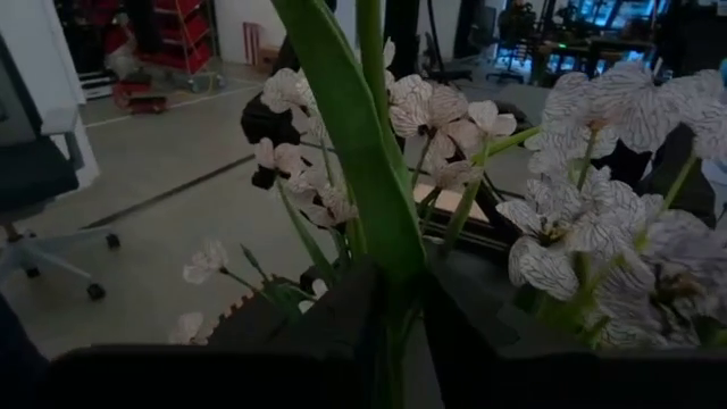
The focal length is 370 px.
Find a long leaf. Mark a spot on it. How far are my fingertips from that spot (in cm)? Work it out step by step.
Where the fingertips would meet: at (403, 269), depth ≈ 10.9 cm
Long leaf: at (334, 74), depth ≈ 8.1 cm
Ahead = object depth − fingertip depth = 8.1 − 10.9 = -2.8 cm
Right of the fingertips ≈ -1.8 cm
Down from the fingertips ≈ -4.8 cm
Distance = √(ahead² + right² + down²) = √((-2.8)² + (-1.8)² + (-4.8)²) = 5.8 cm
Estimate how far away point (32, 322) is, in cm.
138.5
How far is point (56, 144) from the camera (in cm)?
146.1
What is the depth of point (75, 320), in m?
1.400
